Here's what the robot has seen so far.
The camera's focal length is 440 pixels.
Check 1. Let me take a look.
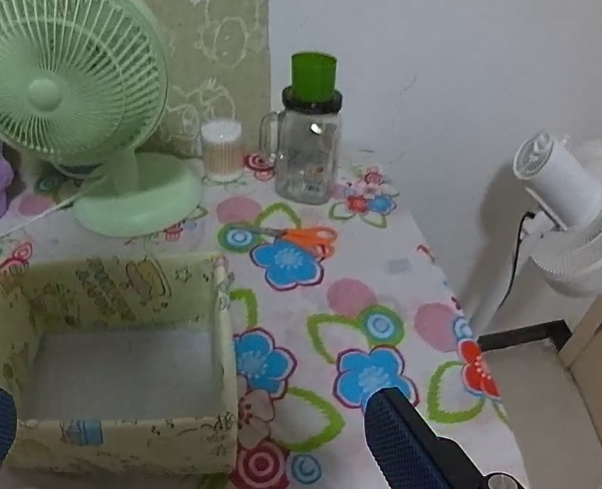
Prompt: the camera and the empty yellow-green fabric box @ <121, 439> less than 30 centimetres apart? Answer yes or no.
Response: yes

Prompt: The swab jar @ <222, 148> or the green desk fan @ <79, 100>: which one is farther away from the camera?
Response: the swab jar

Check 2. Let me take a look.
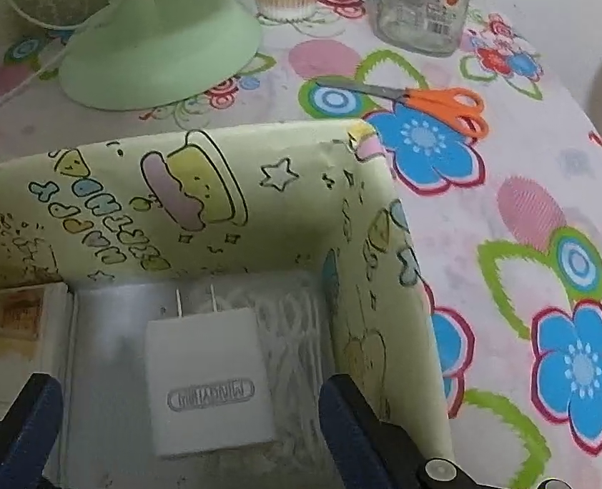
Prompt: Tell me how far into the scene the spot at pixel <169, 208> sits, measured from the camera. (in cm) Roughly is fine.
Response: 16 centimetres

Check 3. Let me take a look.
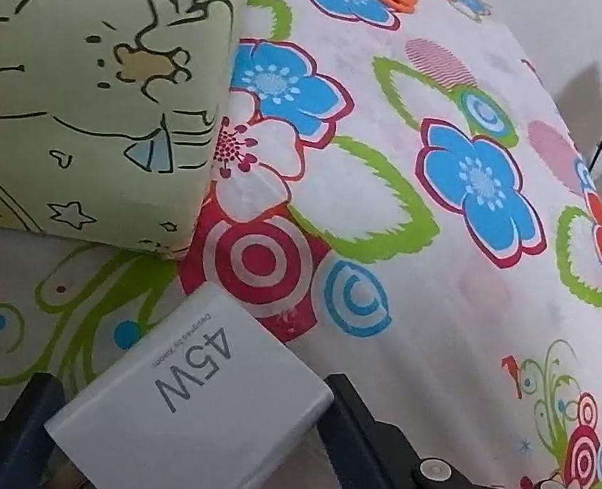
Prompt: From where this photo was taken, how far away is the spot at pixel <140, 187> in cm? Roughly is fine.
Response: 10 centimetres

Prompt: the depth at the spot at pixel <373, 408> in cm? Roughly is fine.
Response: 13 centimetres

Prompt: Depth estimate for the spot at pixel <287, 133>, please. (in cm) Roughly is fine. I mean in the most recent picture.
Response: 18 centimetres

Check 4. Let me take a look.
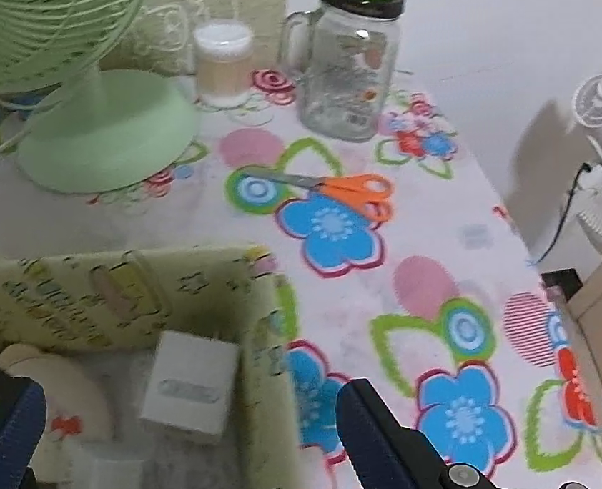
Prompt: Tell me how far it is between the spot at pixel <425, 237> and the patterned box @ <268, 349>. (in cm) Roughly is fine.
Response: 22 centimetres

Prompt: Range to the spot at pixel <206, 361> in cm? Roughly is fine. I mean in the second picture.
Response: 13 centimetres

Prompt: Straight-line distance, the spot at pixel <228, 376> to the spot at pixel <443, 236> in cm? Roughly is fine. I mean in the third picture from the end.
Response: 16 centimetres

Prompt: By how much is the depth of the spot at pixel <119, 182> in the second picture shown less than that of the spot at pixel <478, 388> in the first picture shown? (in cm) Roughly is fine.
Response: 24 centimetres

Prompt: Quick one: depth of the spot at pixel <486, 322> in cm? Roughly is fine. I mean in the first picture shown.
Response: 86 centimetres

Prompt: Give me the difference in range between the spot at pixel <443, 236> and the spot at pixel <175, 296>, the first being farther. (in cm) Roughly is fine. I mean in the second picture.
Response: 4 centimetres

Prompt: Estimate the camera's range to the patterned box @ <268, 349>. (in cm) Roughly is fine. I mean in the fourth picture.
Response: 17 centimetres

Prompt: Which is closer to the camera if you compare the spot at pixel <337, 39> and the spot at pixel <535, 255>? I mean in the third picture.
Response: the spot at pixel <535, 255>

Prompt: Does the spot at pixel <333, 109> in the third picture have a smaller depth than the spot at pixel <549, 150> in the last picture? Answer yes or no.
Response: yes

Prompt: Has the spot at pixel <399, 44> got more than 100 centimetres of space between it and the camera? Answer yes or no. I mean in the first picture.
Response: no

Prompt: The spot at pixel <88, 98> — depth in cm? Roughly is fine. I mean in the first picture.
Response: 34 centimetres

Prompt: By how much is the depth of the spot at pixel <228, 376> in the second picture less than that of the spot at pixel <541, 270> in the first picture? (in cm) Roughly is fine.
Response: 57 centimetres

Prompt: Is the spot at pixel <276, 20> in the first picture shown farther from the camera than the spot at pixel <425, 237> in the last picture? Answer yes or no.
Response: yes

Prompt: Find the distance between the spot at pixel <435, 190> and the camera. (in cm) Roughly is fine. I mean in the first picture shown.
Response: 81 centimetres

